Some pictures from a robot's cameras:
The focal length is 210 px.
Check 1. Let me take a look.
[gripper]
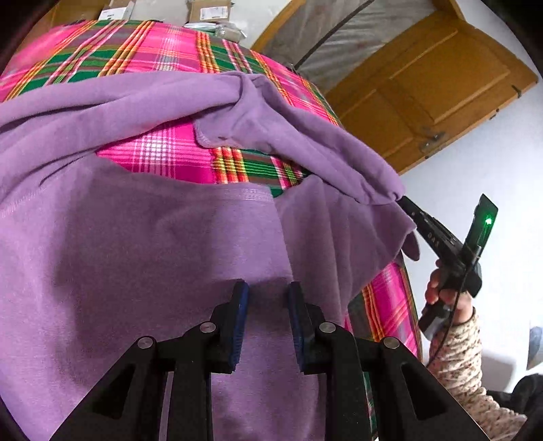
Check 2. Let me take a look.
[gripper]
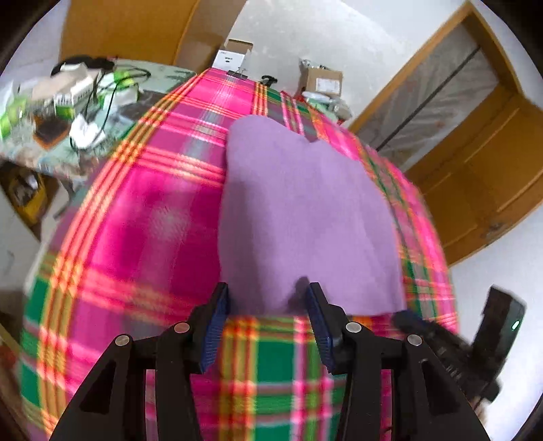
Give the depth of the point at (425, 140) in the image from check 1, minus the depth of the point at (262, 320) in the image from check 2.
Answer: 63.2 centimeters
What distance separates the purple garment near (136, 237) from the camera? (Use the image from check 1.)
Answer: 9.9 centimeters
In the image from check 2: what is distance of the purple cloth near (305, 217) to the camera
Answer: 16.2 centimeters
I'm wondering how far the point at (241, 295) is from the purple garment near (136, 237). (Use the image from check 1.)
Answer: 6.6 centimeters
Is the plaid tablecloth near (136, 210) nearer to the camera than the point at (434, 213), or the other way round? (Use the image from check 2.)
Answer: the plaid tablecloth near (136, 210)
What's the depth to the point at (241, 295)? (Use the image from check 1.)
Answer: 10.2 centimeters
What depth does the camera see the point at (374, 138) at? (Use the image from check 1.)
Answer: 108.1 centimeters
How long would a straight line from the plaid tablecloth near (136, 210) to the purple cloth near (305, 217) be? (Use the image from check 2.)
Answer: 14.2 centimeters
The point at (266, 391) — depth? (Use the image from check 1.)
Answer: 10.2 centimeters
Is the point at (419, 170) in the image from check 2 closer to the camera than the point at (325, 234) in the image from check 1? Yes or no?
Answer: no
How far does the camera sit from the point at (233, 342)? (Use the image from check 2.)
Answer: 14.0 centimeters
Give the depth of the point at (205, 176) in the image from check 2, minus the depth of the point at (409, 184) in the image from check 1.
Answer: -90.1 centimeters
